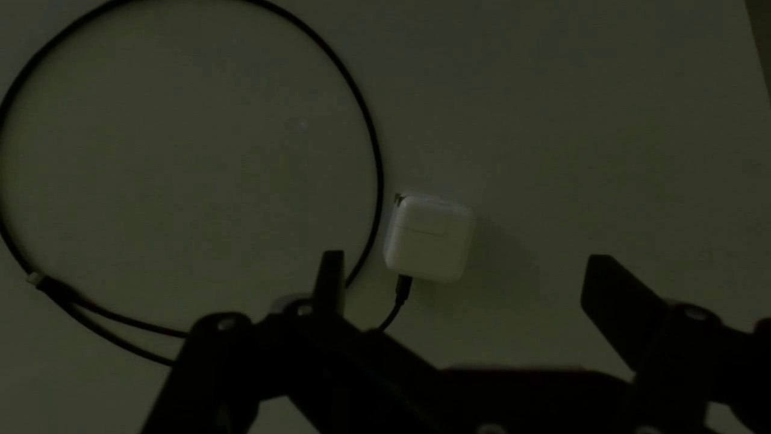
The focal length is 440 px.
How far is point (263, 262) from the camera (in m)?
0.27
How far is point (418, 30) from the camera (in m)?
0.26
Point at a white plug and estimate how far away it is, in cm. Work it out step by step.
Location: (432, 225)
Opposite edges: (388, 228), (468, 248)
Size in the image = √((468 - 388)² + (248 - 228)²) = 82 px
Physical size ≈ 4.7 cm
Distance from the camera = focal length · physical size / size in the image = 440 · 4.7 / 82 = 25.2 cm
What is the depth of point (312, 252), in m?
0.28
